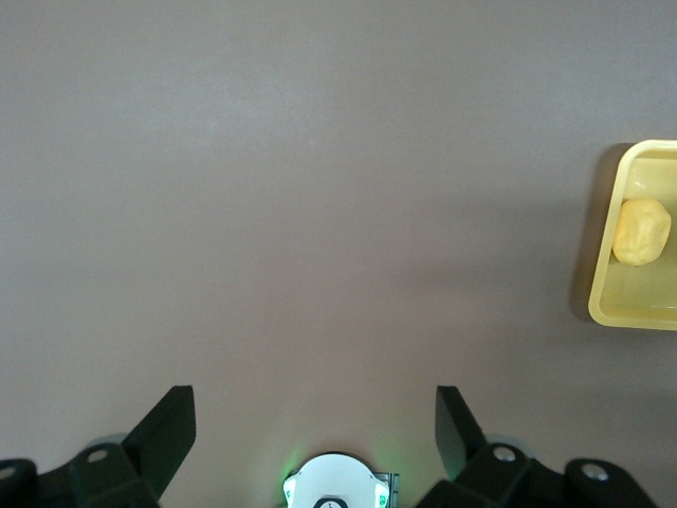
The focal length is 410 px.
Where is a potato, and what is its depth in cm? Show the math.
Location: (642, 230)
Edge pixels: (635, 265), (649, 198)
Size in the image = √((649 − 635)² + (265 − 198)²) = 68 px
True size ≈ 9.2 cm
Depth = focal length × true size / size in the image = 410 × 9.2 / 68 = 55.5 cm
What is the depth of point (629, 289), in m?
0.602
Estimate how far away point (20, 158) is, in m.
0.625
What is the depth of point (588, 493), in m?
0.090
